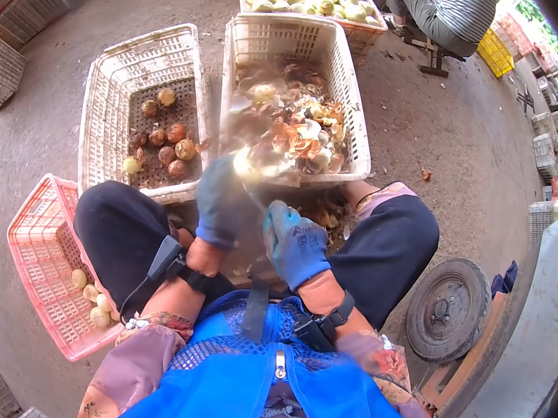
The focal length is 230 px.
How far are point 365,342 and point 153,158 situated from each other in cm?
78.7

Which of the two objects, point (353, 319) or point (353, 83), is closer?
point (353, 319)

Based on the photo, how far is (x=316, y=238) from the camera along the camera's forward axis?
33.1 cm

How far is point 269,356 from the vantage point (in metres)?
0.183

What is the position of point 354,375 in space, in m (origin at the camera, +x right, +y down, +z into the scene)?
(0.092, 0.183, 0.203)

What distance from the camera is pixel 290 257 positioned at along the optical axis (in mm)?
327

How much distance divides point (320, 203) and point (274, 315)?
481 mm

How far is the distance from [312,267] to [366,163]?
0.308 m

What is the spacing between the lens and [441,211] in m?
0.814

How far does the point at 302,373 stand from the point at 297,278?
15.9 centimetres

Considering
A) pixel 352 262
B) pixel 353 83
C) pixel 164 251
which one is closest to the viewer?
pixel 164 251

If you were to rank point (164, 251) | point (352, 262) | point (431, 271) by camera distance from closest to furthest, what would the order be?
point (164, 251) < point (352, 262) < point (431, 271)

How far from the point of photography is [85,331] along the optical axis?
0.516 metres

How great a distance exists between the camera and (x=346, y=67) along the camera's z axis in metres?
0.533

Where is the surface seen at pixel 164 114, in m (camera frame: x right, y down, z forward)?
(-0.399, -0.345, 0.713)

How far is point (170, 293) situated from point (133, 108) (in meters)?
0.745

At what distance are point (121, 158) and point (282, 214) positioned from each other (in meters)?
0.628

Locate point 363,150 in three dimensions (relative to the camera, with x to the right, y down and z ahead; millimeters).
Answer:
(201, -136, 512)

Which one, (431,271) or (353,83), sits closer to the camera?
(353,83)

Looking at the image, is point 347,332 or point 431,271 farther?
point 431,271

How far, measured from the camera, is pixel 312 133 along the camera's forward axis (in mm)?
511

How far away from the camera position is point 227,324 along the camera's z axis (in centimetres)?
31.4

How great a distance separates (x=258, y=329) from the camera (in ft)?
0.968
